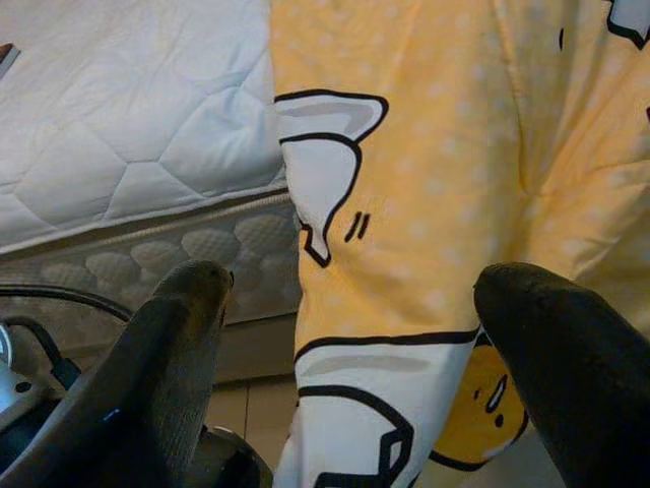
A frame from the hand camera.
Can you tell how far point (575, 429) is from the camera?
(A) 71 millimeters (B) 119 millimeters
(A) 71 millimeters
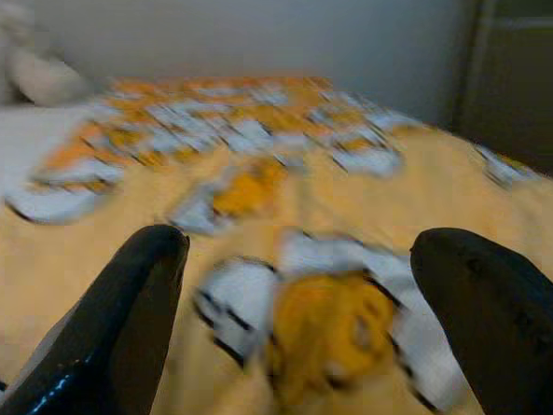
Can you tell how far point (88, 177) is from the camera?
(A) 818 millimeters (B) 268 millimeters (C) 564 millimeters (D) 389 millimeters
(C) 564 millimeters
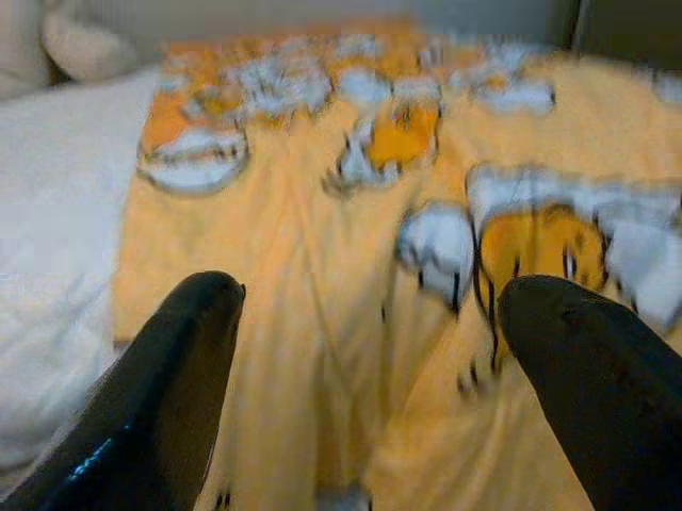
Can you tell how far point (558, 170) is from the camera?
(A) 885 millimeters (B) 438 millimeters
(B) 438 millimeters
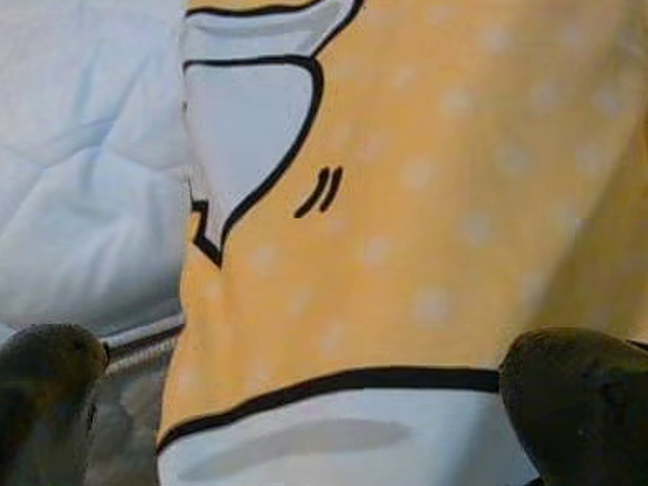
Can you tell how far point (316, 379) is from the camera?
(A) 95 millimeters (B) 49 millimeters (C) 185 millimeters
(C) 185 millimeters
